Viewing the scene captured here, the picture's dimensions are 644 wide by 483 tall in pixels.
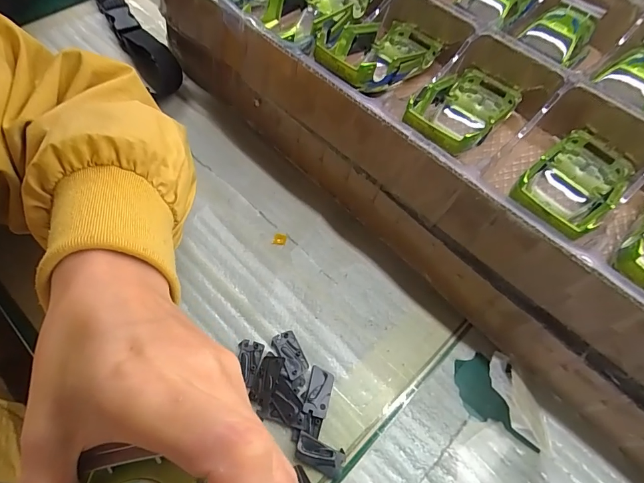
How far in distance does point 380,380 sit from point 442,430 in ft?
0.166

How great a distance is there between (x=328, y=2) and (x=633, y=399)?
404mm

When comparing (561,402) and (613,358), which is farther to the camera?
(561,402)

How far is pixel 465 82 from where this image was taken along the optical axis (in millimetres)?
367

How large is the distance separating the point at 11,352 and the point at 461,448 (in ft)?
1.151

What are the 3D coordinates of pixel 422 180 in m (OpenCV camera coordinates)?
(0.066, -0.039, 0.277)

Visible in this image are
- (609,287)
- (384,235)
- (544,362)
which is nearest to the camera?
(609,287)

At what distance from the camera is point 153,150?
0.217m

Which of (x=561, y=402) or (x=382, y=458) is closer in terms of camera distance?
(x=382, y=458)

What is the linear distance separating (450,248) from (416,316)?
6.2 cm

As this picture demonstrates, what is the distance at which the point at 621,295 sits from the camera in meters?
0.231

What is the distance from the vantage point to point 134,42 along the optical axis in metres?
0.401

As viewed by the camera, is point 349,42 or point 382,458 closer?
point 382,458

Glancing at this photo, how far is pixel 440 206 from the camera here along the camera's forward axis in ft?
0.911

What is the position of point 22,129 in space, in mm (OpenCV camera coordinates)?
(-176, -65, 215)

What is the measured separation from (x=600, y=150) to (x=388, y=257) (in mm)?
179

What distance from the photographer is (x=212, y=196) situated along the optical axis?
1.116 ft

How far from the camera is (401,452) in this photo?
0.255 meters

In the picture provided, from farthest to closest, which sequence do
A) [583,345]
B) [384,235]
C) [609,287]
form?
1. [384,235]
2. [583,345]
3. [609,287]

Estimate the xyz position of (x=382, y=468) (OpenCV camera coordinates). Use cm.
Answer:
(3.8, 14.9, 24.7)

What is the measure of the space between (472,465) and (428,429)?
0.107ft

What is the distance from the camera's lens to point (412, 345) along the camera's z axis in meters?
0.301

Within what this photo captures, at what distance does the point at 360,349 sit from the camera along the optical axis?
0.291 m
